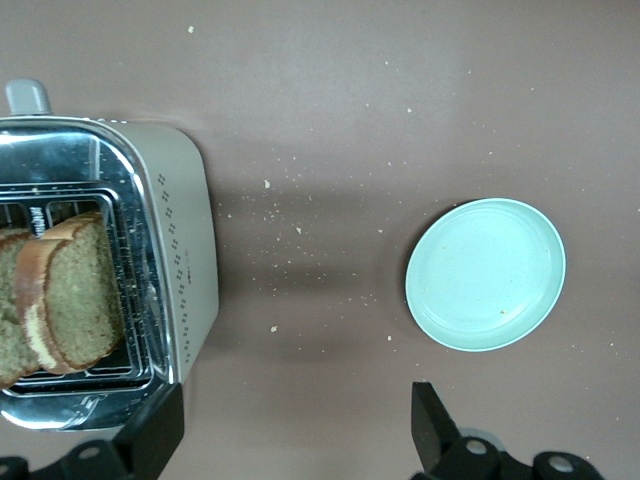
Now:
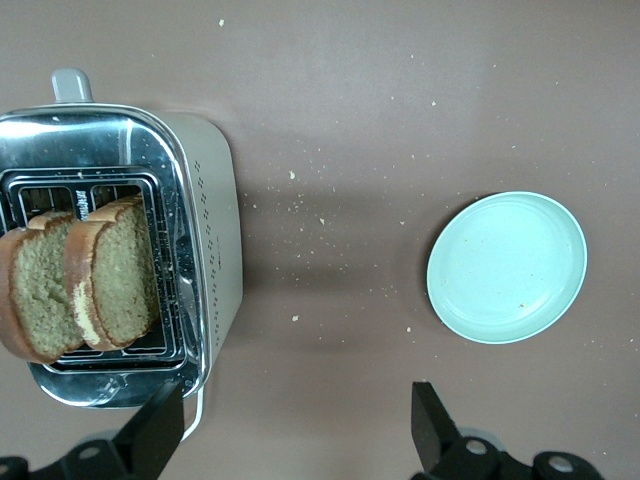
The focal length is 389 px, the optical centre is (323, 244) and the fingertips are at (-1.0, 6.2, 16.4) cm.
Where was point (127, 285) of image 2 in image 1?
[87, 305]
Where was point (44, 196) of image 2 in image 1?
[1, 212]
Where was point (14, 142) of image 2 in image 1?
out of view
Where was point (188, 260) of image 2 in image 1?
[152, 277]
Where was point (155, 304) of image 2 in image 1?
[120, 322]
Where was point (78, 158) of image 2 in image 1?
[31, 174]
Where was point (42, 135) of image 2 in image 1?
out of view
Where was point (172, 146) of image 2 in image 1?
[132, 160]
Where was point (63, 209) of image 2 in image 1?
[22, 225]
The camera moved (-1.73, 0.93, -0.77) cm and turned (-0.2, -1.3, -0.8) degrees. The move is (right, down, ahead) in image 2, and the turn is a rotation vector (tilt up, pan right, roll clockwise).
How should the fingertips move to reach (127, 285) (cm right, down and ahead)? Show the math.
In image 1: (87, 305)
Lens distortion: small
With the camera's turn undone = (87, 305) rotated by (0.2, 1.3, 0.8) degrees = (98, 300)
Disparity in x = 98 − 127 = -29 px
Pixels from centre = 98 − 323 = -225 px
Depth = (focal length × move right − pixels from centre × move ahead) / disparity = (389 × (-1.73) − (-225) × (-0.77)) / (-29) = (-672.97 − 173.25) / (-29) = -846.22 / (-29) = 29.2 cm
Right of the camera ≈ -14.8 cm
Down from the camera ≈ 3.2 cm
Offset = (right, down, depth) − fingertips = (-14.8, 3.2, 29.2) − (-1.0, 6.2, 16.4) = (-13.8, -3.0, 12.8) cm
Between the fingers? no
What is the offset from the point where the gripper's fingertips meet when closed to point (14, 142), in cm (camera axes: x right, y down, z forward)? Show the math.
In image 1: out of view, so can't triangulate
Depth ≈ 26.6 cm
Right of the camera ≈ -21.4 cm
Down from the camera ≈ -7.1 cm
Offset = (right, down, depth) − fingertips = (-21.4, -7.1, 26.6) − (-1.0, 6.2, 16.4) = (-20.4, -13.3, 10.2) cm
Between the fingers? no
